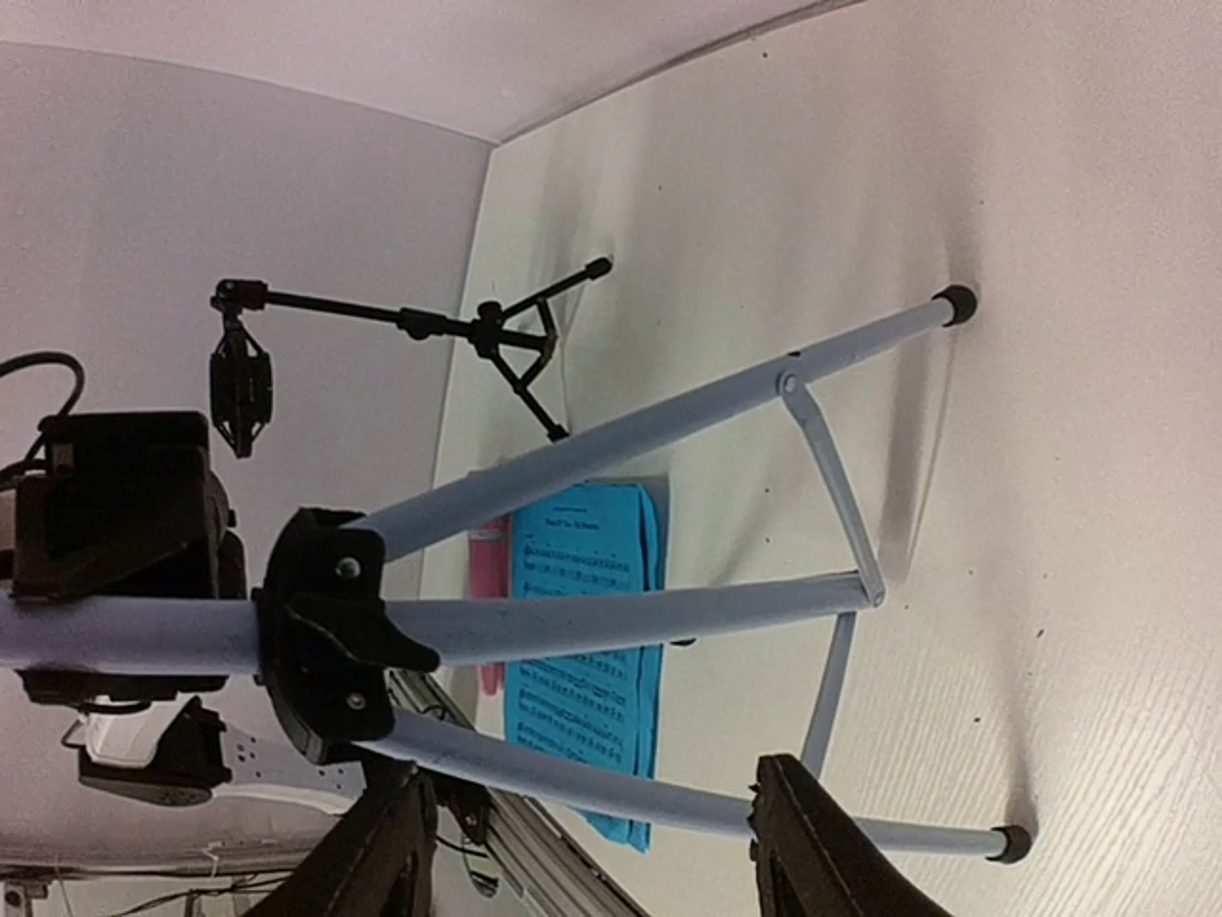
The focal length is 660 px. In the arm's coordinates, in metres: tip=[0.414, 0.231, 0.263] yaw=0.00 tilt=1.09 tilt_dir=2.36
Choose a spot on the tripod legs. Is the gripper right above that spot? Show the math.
Tripod legs: at (632, 621)
Where the gripper would land: (1054, 638)
Offset right in the image ≈ -0.084 m
Offset up in the image ≈ 0.024 m
Image right, in the arm's axes = (cos(yaw), sin(yaw)) = (cos(0.00), sin(0.00)) = (1.000, 0.000)
Image up, in the arm's axes = (-sin(yaw), cos(yaw)) = (0.000, 1.000)
Move = offset right × image right + offset up × image up = -0.084 × (1.000, 0.000) + 0.024 × (0.000, 1.000) = (-0.084, 0.024) m
New position = tip + move = (0.414, 0.231) + (-0.084, 0.024) = (0.330, 0.255) m
Length of the move = √((-0.084)² + 0.024²) = 0.087 m
Lined up (within 0.02 m)? 0.087 ≥ 0.02, so no
